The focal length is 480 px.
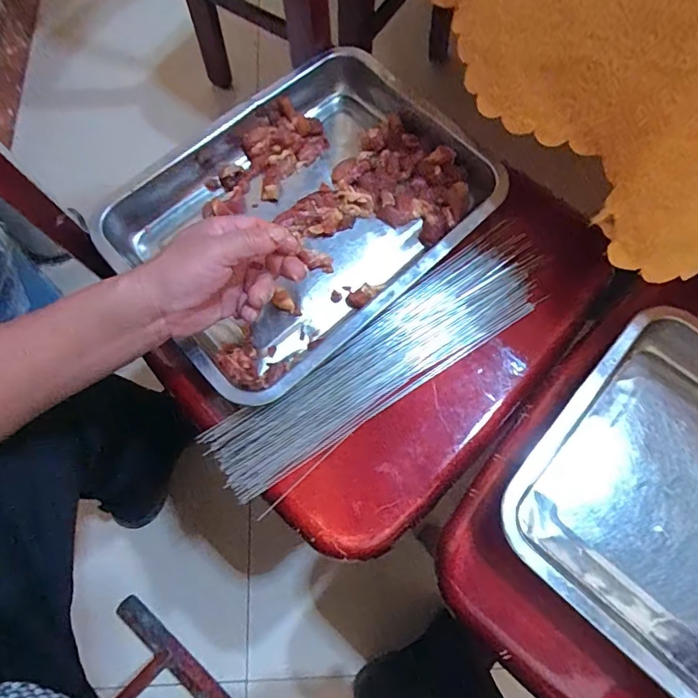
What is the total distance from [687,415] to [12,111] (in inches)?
47.59

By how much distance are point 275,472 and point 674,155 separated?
0.396 m

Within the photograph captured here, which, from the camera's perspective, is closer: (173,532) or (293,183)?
(293,183)

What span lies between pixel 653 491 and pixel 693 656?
12.5cm

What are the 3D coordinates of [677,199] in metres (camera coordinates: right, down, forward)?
(0.241, -0.110, 0.355)

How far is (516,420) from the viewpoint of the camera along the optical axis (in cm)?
44.6

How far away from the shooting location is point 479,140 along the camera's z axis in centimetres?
50.8

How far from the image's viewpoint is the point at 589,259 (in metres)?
0.484

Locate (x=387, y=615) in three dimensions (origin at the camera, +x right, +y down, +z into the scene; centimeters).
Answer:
(6.0, 41.9, 76.0)

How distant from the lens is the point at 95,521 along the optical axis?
30.55 inches

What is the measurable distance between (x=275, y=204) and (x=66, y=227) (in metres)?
0.192

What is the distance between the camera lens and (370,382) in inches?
17.37

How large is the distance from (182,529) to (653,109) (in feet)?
2.684

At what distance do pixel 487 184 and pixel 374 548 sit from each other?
36.4 cm

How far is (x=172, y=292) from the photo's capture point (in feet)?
1.120

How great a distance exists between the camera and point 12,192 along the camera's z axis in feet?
1.236

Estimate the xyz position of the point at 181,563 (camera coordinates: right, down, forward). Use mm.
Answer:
(-273, 349, 788)

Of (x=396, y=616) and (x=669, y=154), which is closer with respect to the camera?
(x=669, y=154)

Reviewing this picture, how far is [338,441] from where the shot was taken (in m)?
0.428

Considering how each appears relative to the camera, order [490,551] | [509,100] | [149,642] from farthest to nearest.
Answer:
[149,642] → [509,100] → [490,551]

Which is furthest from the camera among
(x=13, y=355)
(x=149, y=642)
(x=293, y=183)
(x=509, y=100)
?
(x=149, y=642)

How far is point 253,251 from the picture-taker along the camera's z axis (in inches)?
14.27
